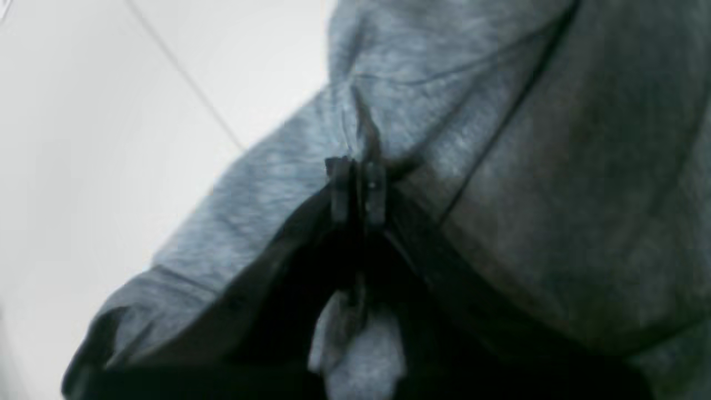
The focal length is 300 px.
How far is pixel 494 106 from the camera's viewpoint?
4.12 inches

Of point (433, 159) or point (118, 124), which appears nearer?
point (433, 159)

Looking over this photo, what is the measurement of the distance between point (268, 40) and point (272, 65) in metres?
0.012

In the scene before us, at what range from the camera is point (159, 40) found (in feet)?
0.525

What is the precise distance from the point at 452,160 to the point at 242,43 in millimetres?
111

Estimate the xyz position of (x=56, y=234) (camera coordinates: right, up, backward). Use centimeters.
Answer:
(-22.1, -2.2, -21.5)

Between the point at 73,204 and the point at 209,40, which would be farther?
the point at 73,204

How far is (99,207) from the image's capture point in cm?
19.4

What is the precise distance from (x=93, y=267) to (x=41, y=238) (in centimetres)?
6.4

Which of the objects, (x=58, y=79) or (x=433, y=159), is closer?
(x=433, y=159)

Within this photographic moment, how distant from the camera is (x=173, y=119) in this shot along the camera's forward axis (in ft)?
0.531

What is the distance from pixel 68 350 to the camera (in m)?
0.224

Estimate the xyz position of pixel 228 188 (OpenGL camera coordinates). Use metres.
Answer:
(-0.063, 0.007, -0.141)

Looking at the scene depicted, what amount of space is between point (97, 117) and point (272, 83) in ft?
0.441

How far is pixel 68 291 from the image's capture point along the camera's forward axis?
21.7 cm

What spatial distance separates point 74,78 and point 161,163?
9.7 cm

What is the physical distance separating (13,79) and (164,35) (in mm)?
168

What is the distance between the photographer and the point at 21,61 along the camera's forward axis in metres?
0.214

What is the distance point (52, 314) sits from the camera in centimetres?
22.7

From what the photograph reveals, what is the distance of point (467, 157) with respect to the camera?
10.9cm

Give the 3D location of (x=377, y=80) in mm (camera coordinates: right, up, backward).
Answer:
(6, 47, -114)
